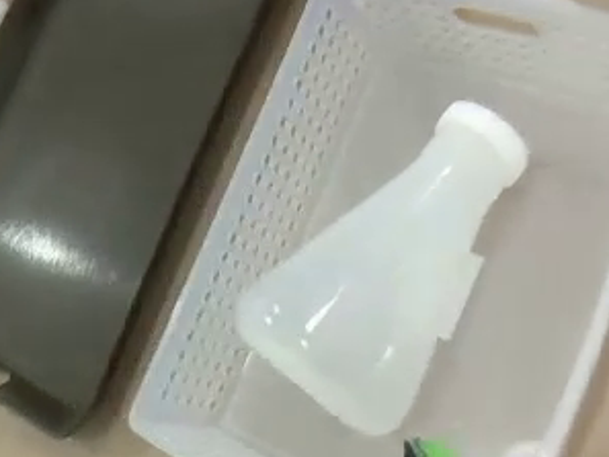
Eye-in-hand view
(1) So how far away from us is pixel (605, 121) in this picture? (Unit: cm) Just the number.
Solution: 43.2
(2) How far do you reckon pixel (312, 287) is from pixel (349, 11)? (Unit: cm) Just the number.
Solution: 19.6
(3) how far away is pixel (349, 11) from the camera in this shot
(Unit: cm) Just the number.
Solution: 47.3
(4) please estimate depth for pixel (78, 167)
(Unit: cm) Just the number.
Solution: 62.7
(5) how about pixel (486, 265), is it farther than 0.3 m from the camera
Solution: Yes.
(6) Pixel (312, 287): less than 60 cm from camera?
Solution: Yes.
